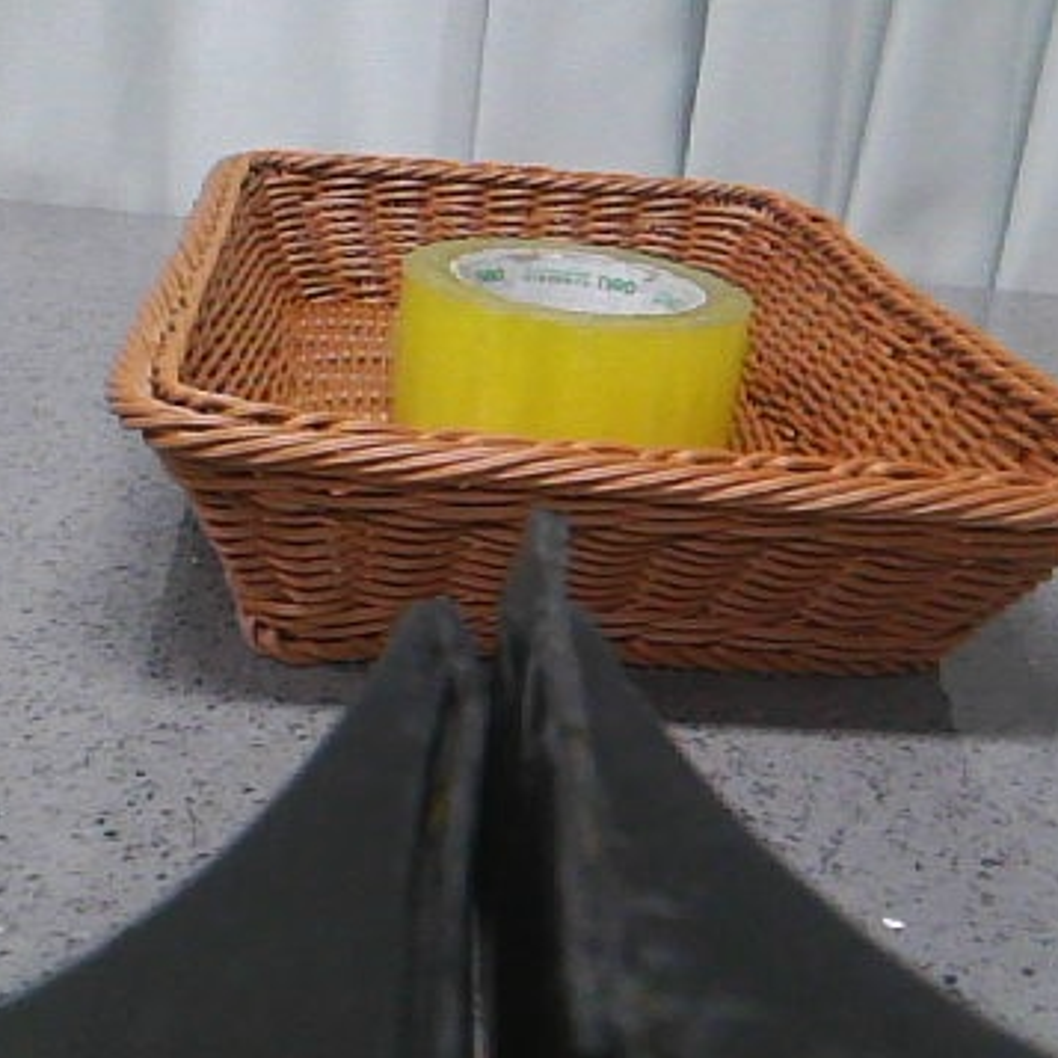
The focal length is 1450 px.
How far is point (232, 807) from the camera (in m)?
0.279
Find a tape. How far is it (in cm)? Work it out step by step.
Location: (573, 342)
Edge pixels: (395, 328), (744, 355)
Size in pixels = sqrt((744 - 395)^2 + (355 - 328)^2) = 350 px
Real size ≈ 10.6 cm
Distance = focal length * real size / size in pixels = 1450 * 10.6 / 350 = 43.9 cm
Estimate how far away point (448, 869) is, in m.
0.084
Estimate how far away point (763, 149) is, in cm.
78.1
